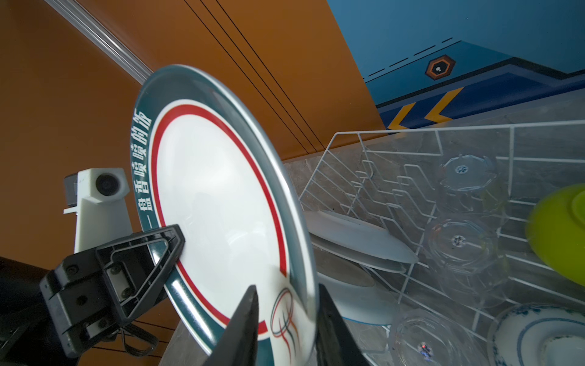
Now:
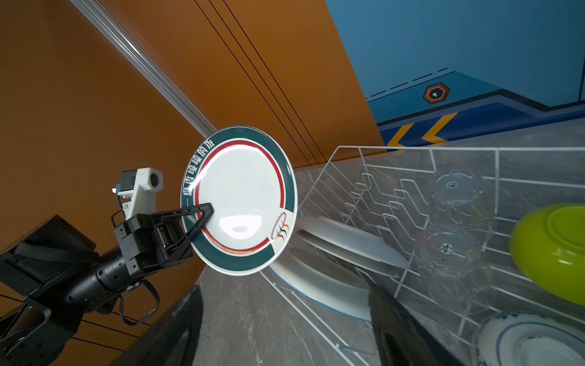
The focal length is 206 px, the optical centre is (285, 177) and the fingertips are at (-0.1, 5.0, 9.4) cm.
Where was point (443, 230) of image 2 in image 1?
[454, 220]
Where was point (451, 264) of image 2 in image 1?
[464, 257]
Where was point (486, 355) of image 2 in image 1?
[505, 354]
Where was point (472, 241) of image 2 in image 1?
[487, 232]
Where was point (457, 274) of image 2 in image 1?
[472, 270]
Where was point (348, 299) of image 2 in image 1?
[353, 303]
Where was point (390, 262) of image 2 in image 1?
[396, 259]
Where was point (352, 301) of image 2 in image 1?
[358, 304]
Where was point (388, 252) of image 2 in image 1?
[394, 247]
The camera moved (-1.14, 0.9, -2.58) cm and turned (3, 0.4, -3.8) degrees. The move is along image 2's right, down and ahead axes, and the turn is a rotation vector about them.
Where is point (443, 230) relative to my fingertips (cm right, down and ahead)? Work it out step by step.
Match in image 1: (454, 220)
Lens distortion: small, but non-square pixels can throw off triangulation
Estimated depth ≈ 26.6 cm
Right of the camera ≈ 20.5 cm
Down from the camera ≈ 6.4 cm
From the fingertips = (right, down, depth) - fingertips = (20.5, 6.4, 26.6) - (-0.1, 5.0, 9.4) = (20.6, 1.4, 17.2) cm
If I closed now, would that point be between the fingertips? no
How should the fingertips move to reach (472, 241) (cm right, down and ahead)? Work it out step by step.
Match in image 1: (487, 232)
Lens distortion: small
Without the rotation = (487, 232) rotated by (-3, -0.4, 3.8) degrees = (483, 257)
Disparity in y = 257 - 241 = 16 px
Pixels from centre = 257 - 177 = 80 px
Depth = (focal length * move down - pixels from centre * move ahead) / disparity = (206 * 0.9 - 80 * (-2.58)) / 16 = (185.4 - (-206.4)) / 16 = 391.8 / 16 = 24.5 cm
Right of the camera ≈ 22.4 cm
Down from the camera ≈ 7.1 cm
From the fingertips = (right, down, depth) - fingertips = (22.4, 7.1, 24.5) - (-0.1, 5.0, 9.4) = (22.5, 2.1, 15.1) cm
If I closed now, would that point be between the fingertips? no
